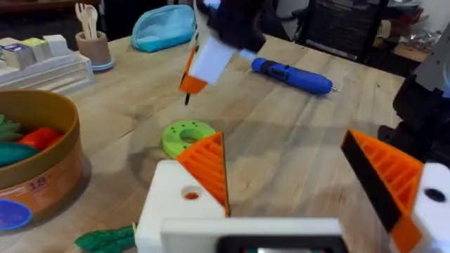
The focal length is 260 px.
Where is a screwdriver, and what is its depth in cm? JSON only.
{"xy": [313, 83], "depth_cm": 60.4}
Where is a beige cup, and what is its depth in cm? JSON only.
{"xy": [93, 48], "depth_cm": 52.5}
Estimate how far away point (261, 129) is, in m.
0.480
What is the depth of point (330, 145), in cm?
47.2
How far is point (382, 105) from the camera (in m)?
0.633
